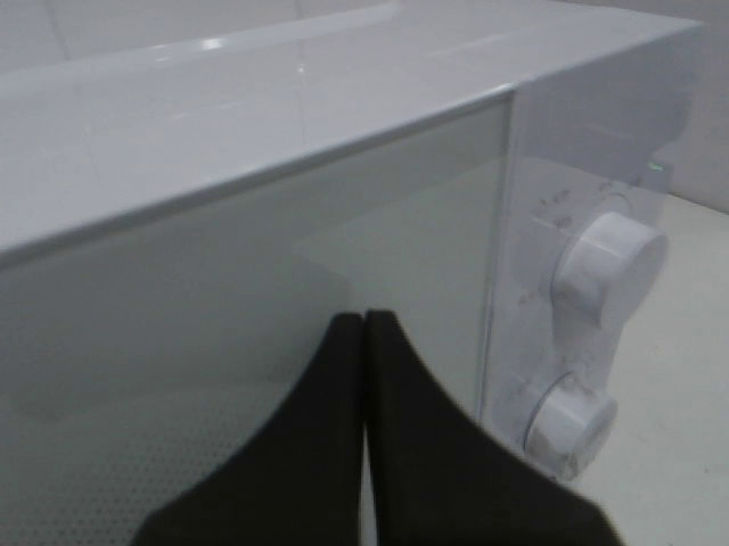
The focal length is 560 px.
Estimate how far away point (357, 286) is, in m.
0.12
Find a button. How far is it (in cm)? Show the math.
Pixel: (606, 273)
Endpoints: (582, 315), (634, 221)
Size in the image = √((634 − 582)² + (315 − 221)²) = 107 px
Real size ≈ 3.0 cm
Depth = focal length × real size / size in the image = 560 × 3.0 / 107 = 15.7 cm
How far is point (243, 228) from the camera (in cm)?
9.7
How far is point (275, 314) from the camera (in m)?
0.11
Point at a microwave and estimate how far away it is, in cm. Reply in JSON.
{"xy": [140, 332], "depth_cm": 9.3}
